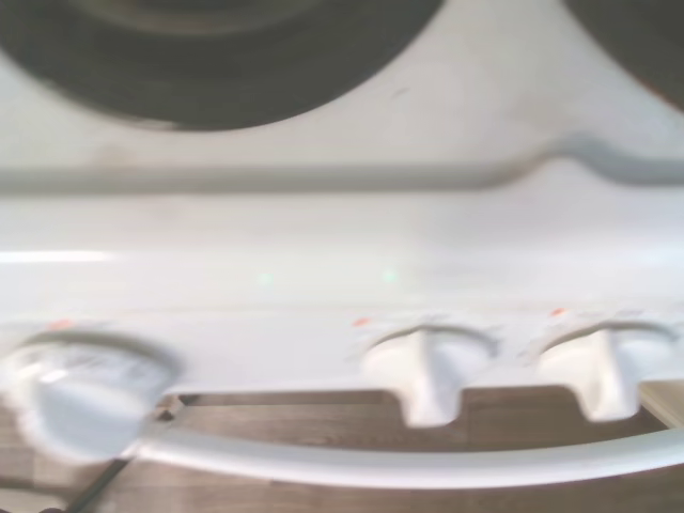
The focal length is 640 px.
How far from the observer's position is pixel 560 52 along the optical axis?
0.708 ft

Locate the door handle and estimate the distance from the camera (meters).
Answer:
(375, 466), 0.341 meters

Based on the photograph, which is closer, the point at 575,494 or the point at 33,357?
the point at 33,357

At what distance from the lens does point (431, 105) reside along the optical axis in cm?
21.3

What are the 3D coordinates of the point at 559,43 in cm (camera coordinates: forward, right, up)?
(21.6, 7.0, 7.3)

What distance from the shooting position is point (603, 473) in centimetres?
33.9

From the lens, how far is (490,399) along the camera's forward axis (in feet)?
3.791

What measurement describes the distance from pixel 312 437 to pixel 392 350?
94.9 centimetres

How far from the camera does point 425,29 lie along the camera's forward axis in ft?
0.706

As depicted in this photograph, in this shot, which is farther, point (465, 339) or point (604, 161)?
point (465, 339)

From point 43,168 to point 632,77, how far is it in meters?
0.196

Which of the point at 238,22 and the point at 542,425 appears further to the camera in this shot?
the point at 542,425

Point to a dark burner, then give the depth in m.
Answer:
(213, 52), 0.207 m

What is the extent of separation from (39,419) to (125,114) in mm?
108

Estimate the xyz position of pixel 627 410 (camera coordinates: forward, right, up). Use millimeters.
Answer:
(245, 105, -57)

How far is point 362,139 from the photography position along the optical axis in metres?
0.212

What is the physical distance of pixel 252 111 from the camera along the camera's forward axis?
0.692 feet

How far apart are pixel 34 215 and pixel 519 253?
150mm

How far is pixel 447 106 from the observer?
0.700ft
